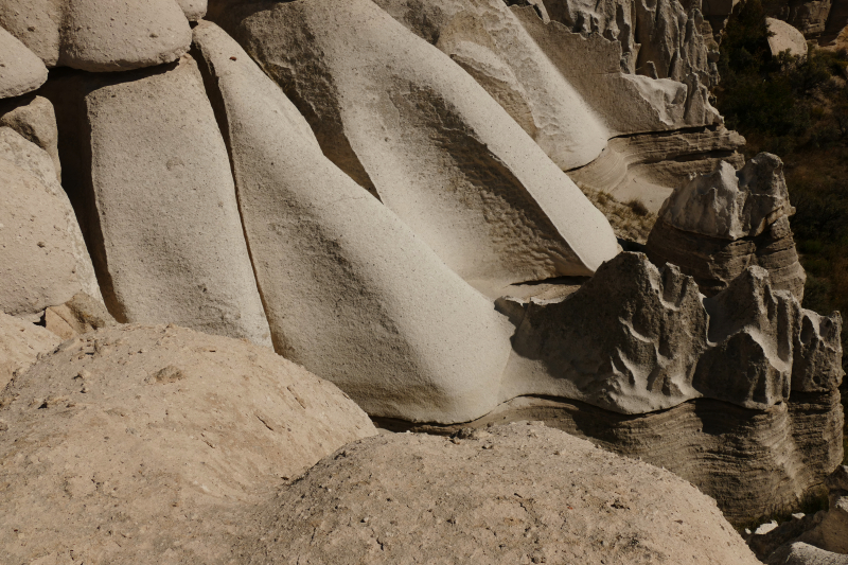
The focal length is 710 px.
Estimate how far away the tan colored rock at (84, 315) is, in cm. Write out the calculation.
Edges: (45, 326), (106, 307)
Physical size ≈ 31.7 cm
Apparent size = sqrt((106 - 45)^2 + (326 - 307)^2) = 64 px
Depth = focal length * physical size / apparent size = 710 * 31.7 / 64 = 351.7 cm
